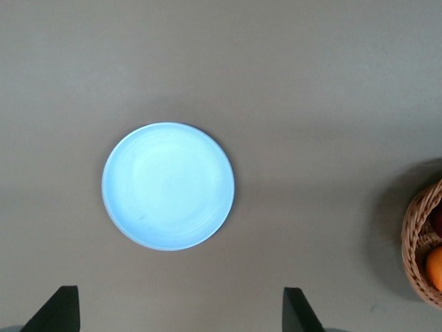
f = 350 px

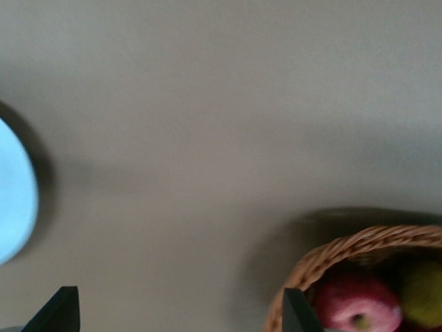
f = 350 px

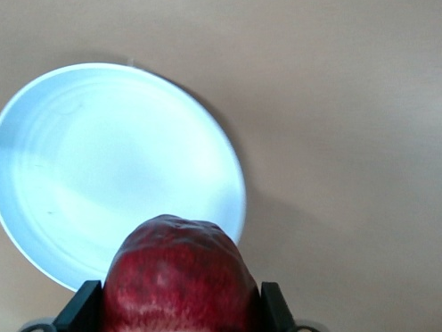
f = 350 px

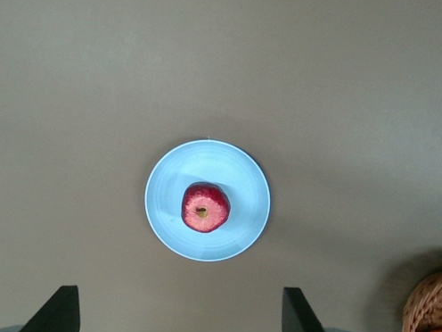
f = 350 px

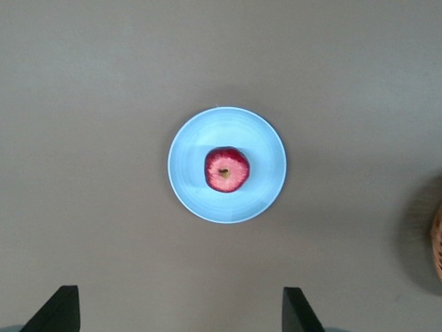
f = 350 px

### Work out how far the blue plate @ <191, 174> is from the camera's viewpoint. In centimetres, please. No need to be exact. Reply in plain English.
From the viewpoint of this photo, the blue plate @ <191, 174> is 61 cm away.

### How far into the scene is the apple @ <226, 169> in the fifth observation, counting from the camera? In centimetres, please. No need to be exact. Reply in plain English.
The apple @ <226, 169> in the fifth observation appears at a camera distance of 53 cm.

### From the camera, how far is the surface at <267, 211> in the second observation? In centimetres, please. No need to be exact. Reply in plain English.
The image puts the surface at <267, 211> in the second observation at a depth of 37 cm.

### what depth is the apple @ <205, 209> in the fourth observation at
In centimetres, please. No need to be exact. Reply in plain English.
The image puts the apple @ <205, 209> in the fourth observation at a depth of 49 cm.

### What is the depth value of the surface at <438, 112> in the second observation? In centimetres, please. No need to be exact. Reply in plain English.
Along the camera's viewing axis, the surface at <438, 112> in the second observation is 35 cm out.

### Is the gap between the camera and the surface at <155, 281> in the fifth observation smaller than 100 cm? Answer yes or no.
Yes

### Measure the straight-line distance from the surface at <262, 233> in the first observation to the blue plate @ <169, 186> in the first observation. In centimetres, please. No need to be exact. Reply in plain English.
The Euclidean distance from the surface at <262, 233> in the first observation to the blue plate @ <169, 186> in the first observation measures 17 cm.

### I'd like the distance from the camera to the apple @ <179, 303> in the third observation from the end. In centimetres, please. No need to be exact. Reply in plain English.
From where the picture was taken, the apple @ <179, 303> in the third observation from the end is about 12 cm away.

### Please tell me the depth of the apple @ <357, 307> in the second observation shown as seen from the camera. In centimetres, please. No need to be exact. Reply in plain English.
The camera sees the apple @ <357, 307> in the second observation shown at a depth of 30 cm.

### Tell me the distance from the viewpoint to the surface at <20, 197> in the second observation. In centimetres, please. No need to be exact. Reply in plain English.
The image puts the surface at <20, 197> in the second observation at a depth of 35 cm.

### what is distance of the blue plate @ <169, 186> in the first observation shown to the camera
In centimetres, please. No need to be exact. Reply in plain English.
Seen from the camera, the blue plate @ <169, 186> in the first observation shown lies at a depth of 54 cm.

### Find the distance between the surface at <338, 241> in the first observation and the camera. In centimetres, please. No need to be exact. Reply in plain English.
The range from the camera to the surface at <338, 241> in the first observation is 57 cm.

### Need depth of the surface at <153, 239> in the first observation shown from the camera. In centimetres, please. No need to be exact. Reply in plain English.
Looking through the camera, the surface at <153, 239> in the first observation shown is about 54 cm away.

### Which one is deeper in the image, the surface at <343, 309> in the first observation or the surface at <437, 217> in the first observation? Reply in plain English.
Between the surface at <437, 217> in the first observation and the surface at <343, 309> in the first observation, the object deeper in the scene is the surface at <343, 309> in the first observation.

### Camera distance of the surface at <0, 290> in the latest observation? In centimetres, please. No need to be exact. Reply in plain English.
From the look of it, the surface at <0, 290> in the latest observation is 65 cm from the camera.

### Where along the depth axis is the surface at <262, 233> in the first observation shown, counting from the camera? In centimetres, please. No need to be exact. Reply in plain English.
From the lens, the surface at <262, 233> in the first observation shown is about 57 cm away.

